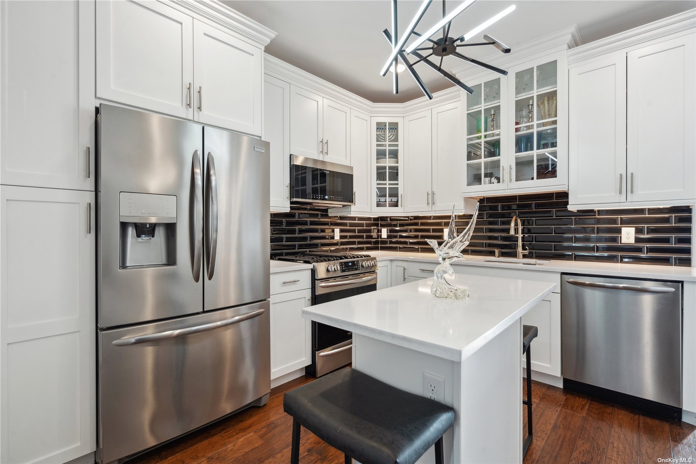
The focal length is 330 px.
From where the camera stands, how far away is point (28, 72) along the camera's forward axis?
4.79 ft

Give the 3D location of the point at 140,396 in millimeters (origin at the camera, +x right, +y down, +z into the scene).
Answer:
(-1042, 826, 1659)

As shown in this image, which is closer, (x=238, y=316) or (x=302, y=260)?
(x=238, y=316)

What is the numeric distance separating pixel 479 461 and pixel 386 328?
26.4 inches

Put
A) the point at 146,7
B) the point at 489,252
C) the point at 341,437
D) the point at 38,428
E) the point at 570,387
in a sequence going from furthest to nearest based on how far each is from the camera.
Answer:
the point at 489,252
the point at 570,387
the point at 146,7
the point at 38,428
the point at 341,437

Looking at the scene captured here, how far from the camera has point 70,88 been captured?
61.7 inches

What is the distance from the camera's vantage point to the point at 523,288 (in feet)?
5.28

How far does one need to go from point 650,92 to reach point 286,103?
2702 millimetres

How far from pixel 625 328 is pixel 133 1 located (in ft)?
11.6

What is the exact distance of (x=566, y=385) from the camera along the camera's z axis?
2.48 m

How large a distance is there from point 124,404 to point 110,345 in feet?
1.00

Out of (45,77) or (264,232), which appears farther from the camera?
(264,232)

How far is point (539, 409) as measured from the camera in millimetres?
2221

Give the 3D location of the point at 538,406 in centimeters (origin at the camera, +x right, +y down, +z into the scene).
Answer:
(130, 119, 226)

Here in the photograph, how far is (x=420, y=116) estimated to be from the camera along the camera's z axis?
3566mm

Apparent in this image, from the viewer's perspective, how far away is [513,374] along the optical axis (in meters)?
1.46

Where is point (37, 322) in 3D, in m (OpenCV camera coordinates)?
(-1.39, 0.41, 1.49)

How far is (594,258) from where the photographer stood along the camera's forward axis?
2.79m

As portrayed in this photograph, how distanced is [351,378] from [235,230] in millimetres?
1193

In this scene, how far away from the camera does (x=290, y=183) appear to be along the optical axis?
2863 millimetres

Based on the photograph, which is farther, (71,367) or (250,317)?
(250,317)

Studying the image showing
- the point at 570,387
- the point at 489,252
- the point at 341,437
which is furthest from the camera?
the point at 489,252

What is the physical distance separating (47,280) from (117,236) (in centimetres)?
33
